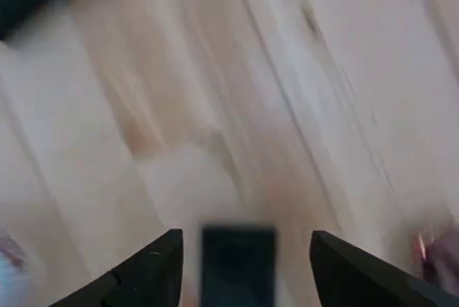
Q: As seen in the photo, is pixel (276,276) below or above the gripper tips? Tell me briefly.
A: In the photo, pixel (276,276) is below the gripper tips.
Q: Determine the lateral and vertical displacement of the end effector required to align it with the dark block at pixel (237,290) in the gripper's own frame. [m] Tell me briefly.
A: 0.001 m left and 0.040 m down, then it's aligned.
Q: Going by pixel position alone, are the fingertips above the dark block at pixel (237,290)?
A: Yes.
